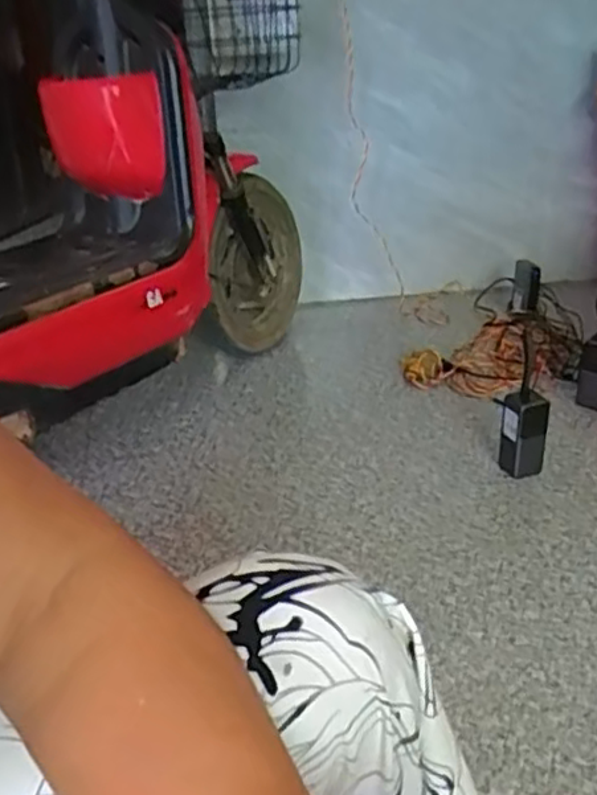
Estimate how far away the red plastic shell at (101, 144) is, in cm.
113.1
